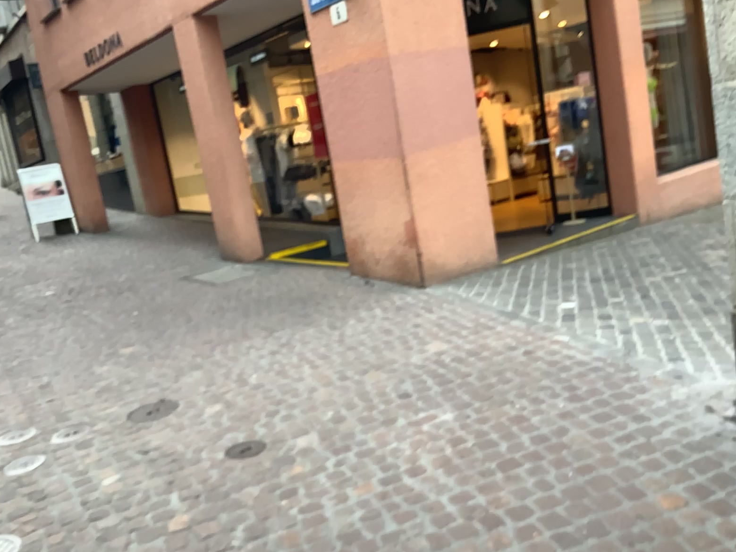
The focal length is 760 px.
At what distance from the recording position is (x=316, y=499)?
9.80 ft

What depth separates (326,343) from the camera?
16.3 ft

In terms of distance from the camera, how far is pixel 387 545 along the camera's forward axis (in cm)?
260

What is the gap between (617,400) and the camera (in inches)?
135

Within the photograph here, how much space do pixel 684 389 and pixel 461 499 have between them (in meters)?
1.26

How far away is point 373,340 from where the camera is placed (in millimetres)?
4885

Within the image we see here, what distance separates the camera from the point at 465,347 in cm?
447

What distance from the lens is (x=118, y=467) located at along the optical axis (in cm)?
359

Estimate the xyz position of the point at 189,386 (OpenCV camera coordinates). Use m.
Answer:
(-1.08, 0.66, 4.55)

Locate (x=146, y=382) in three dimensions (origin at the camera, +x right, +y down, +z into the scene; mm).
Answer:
(-1389, 669, 4743)

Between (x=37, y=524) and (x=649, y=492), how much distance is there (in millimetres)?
2421

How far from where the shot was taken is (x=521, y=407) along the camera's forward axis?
3518 millimetres

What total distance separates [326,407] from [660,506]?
180 cm

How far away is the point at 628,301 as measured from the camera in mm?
4940

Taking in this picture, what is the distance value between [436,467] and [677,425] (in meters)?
0.98

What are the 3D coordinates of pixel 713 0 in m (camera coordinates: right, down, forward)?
(1.26, -1.00, 2.80)
